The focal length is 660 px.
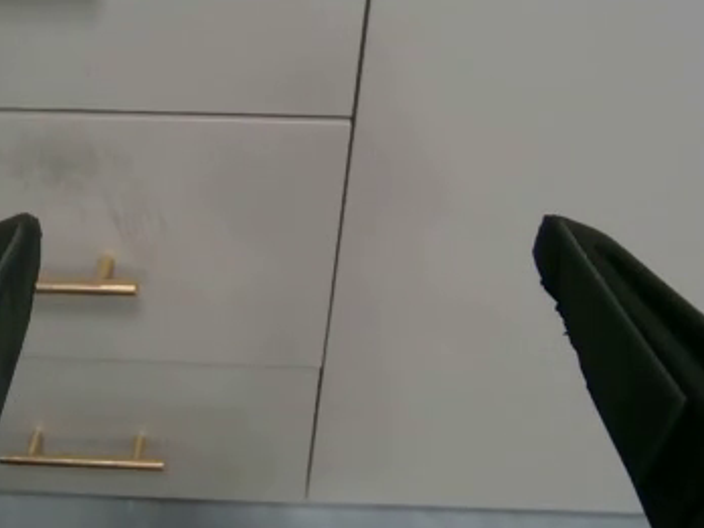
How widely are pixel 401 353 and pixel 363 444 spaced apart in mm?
142

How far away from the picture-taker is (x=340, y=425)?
60.9 centimetres

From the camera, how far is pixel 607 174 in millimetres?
427

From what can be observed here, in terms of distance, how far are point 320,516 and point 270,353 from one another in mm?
332

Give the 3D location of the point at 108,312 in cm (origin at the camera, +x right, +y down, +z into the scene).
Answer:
(-18.3, 3.7, 47.4)

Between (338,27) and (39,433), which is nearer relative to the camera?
(338,27)

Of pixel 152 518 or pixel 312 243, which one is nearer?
pixel 312 243

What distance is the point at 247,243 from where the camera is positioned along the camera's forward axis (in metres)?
0.437

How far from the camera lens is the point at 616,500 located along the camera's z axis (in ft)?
2.432

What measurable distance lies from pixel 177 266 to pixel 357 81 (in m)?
0.180

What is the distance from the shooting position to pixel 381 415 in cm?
60.2

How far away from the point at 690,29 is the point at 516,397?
1.084ft

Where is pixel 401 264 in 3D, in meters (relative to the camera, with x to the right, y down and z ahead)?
(0.032, 0.000, 0.466)

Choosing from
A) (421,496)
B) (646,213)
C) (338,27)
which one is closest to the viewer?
(338,27)

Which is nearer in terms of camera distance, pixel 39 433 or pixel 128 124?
pixel 128 124

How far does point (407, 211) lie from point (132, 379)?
275 millimetres

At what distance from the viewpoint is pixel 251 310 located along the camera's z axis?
486 millimetres

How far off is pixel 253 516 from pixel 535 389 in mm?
366

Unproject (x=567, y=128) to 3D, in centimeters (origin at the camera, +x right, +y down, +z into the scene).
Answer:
(12.1, -7.8, 39.8)

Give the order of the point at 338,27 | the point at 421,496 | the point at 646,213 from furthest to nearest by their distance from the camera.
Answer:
1. the point at 421,496
2. the point at 646,213
3. the point at 338,27

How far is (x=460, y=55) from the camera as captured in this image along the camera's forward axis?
35.8 centimetres

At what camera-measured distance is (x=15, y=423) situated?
0.575 m

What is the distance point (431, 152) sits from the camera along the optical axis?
40.1cm
